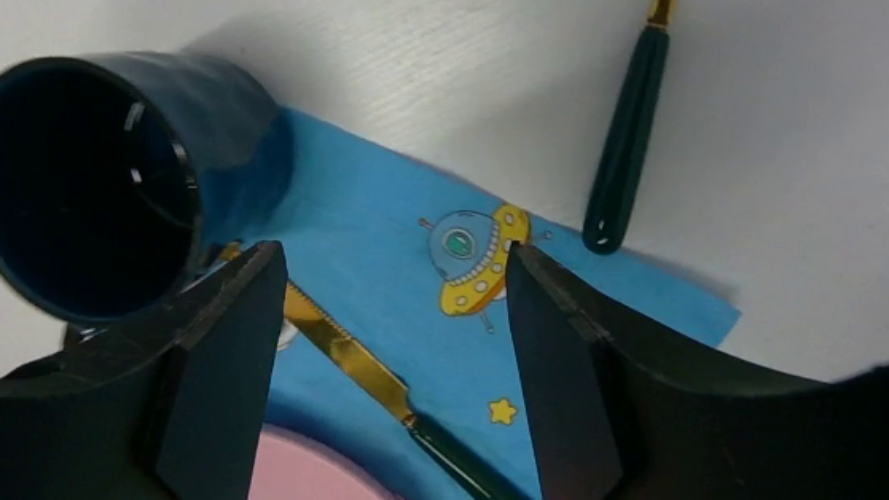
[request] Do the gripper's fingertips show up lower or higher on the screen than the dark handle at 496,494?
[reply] Higher.
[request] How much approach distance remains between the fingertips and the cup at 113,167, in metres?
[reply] Approximately 0.083 m.
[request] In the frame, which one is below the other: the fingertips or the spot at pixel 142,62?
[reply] The fingertips.
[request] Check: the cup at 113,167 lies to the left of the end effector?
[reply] Yes.
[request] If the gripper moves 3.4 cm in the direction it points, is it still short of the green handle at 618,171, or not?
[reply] Yes.
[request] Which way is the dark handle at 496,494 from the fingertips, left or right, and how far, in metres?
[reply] Right by 0.045 m.
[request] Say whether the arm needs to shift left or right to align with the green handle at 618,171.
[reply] Right.
